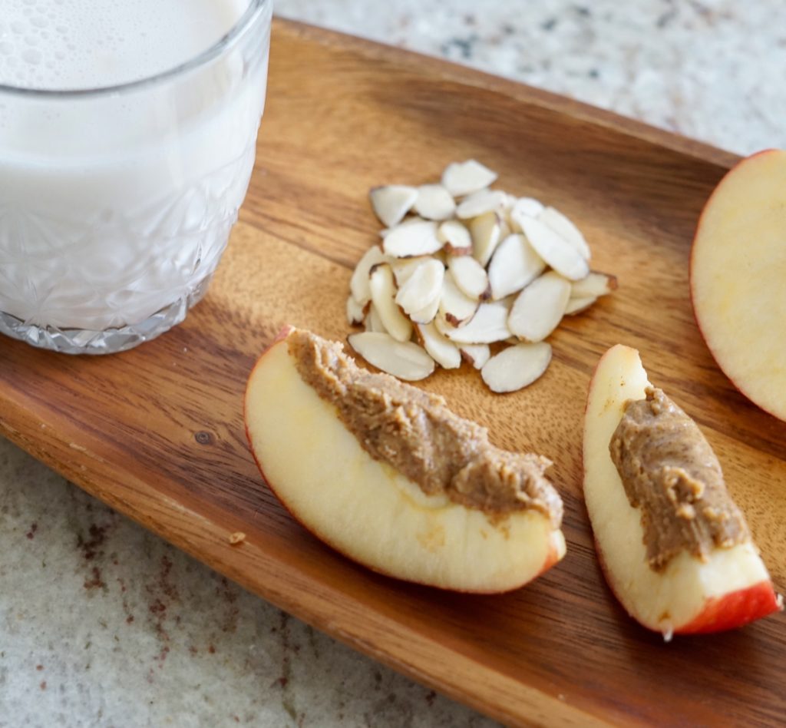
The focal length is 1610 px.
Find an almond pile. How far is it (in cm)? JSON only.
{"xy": [467, 279], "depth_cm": 37.6}
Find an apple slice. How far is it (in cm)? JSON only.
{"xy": [382, 492], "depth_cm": 30.8}
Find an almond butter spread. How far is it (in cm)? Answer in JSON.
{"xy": [424, 436], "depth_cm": 30.7}
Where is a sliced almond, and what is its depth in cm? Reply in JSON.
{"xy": [393, 355], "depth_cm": 36.2}
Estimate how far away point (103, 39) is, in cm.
32.5
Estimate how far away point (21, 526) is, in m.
0.34
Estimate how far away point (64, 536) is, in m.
0.34
